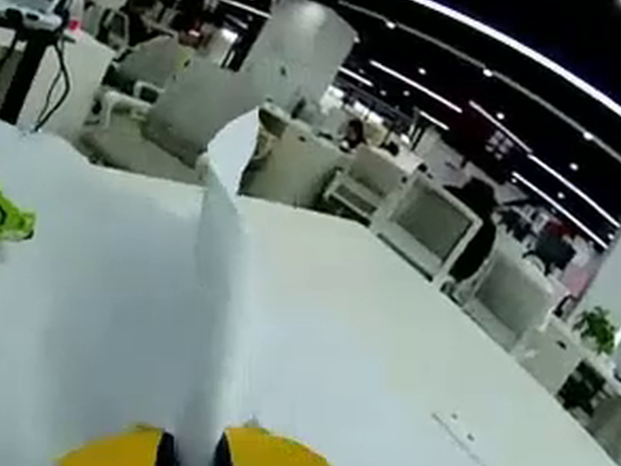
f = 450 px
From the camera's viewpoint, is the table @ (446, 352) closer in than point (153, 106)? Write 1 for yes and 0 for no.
1

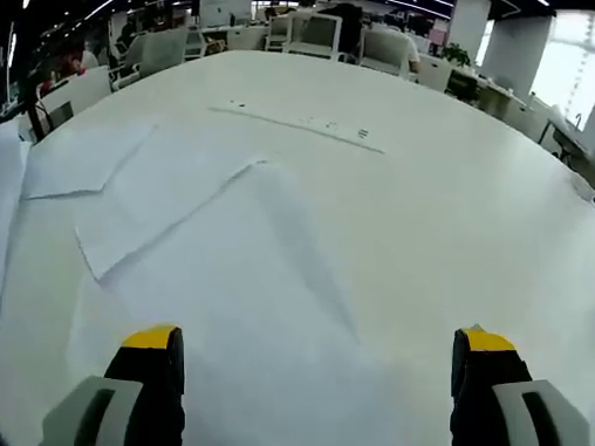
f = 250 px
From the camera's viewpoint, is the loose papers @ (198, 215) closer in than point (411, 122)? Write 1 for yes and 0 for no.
1

